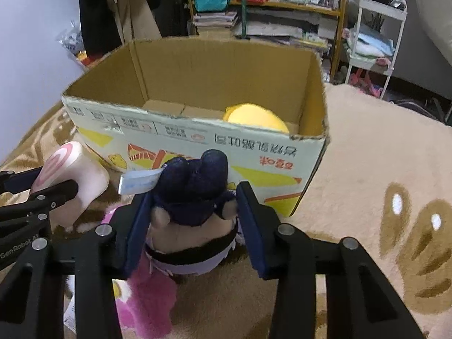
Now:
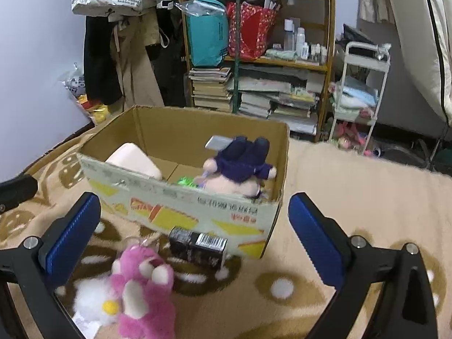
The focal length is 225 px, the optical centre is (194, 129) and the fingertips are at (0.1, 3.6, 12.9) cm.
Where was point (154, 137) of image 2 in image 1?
[157, 75]
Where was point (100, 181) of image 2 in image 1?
[90, 128]
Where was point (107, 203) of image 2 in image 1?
[102, 156]
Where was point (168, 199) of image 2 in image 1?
[174, 141]
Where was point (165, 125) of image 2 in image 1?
[169, 58]
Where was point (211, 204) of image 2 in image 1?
[233, 144]
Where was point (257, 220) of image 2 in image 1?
[294, 164]
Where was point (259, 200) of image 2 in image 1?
[299, 135]
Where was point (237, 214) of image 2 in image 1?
[268, 157]
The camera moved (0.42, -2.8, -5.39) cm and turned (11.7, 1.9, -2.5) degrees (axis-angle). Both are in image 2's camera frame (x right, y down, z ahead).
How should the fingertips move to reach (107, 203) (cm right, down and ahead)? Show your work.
Match in image 1: (102, 156)
Lens distortion: too large to triangulate
Depth ≈ 29.0 cm
Right of the camera ≈ -12.3 cm
Down from the camera ≈ 10.5 cm
Offset = (right, down, depth) − fingertips = (-12.3, 10.5, 29.0) − (0.1, 3.6, 12.9) = (-12.4, 6.9, 16.1) cm
Between the fingers? no
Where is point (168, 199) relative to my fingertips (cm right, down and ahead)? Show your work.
Match in image 1: (174, 141)
Lens distortion: too large to triangulate
Depth ≈ 21.8 cm
Right of the camera ≈ -2.6 cm
Down from the camera ≈ 7.0 cm
Offset = (right, down, depth) − fingertips = (-2.6, 7.0, 21.8) − (0.1, 3.6, 12.9) = (-2.7, 3.4, 8.9) cm
Between the fingers? no
